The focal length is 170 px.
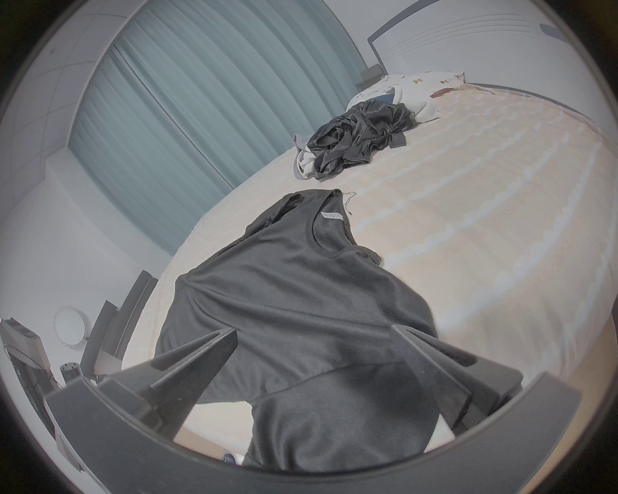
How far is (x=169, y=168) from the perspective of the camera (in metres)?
1.36

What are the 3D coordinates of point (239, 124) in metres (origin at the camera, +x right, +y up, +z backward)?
(-0.618, 1.105, -1.224)

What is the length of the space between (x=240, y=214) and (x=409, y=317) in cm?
63.1

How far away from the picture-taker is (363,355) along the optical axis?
11.8 cm

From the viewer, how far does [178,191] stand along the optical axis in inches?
61.15

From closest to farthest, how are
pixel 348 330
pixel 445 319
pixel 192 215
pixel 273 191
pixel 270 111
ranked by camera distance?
pixel 445 319 → pixel 348 330 → pixel 273 191 → pixel 270 111 → pixel 192 215

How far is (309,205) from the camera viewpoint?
1.043ft

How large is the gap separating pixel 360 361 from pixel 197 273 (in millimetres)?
512

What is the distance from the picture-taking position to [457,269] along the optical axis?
0.12 metres

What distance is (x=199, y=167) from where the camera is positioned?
4.664 feet

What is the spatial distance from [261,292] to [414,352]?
22.0 centimetres

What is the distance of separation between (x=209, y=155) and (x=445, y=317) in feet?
6.29

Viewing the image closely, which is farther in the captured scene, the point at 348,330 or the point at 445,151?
the point at 445,151

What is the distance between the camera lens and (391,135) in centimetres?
33.9

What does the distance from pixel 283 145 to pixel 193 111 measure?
36.53 inches

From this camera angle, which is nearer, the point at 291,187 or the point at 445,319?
the point at 445,319

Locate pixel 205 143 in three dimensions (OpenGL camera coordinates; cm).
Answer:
(-98.9, 99.3, -128.1)

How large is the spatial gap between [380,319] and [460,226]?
5.25 inches

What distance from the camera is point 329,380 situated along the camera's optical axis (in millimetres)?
117

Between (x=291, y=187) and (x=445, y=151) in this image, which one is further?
(x=291, y=187)

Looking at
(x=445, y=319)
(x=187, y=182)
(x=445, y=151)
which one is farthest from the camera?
(x=187, y=182)

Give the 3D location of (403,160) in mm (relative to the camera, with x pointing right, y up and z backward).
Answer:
(185, 169, -275)

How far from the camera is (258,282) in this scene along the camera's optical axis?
0.872 ft
